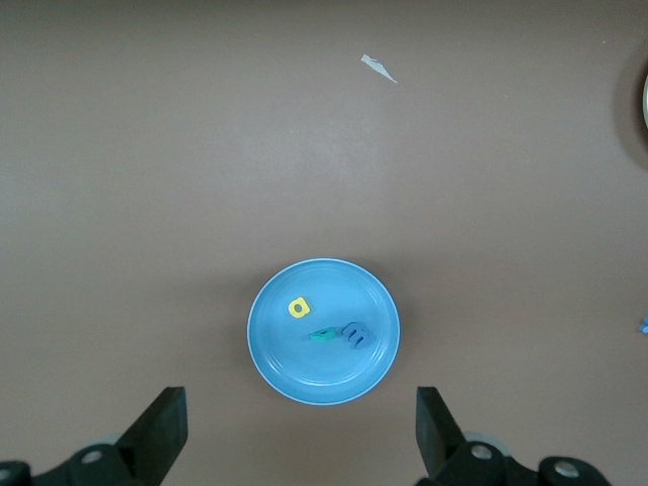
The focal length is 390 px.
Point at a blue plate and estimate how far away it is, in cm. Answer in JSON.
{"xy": [316, 372], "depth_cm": 53.0}
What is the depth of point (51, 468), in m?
0.541
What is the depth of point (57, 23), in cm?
48.2
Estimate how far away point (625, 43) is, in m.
0.506
